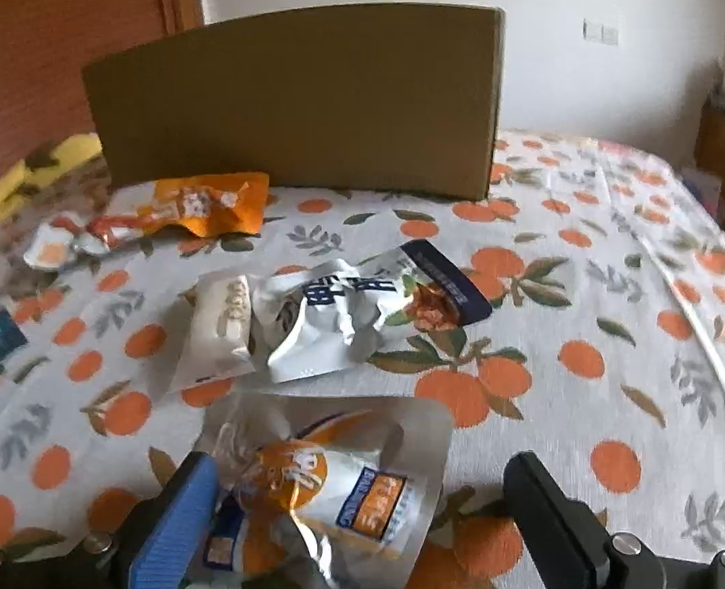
- the point at (157, 196) to the pale wrapped bun @ (220, 325) straight line: 14.7 cm.
- depth at the point at (157, 196): 24.6 cm.
- the point at (546, 307) depth: 17.3 cm.
- the point at (546, 307) to the point at (77, 277) straight line: 26.1 cm.
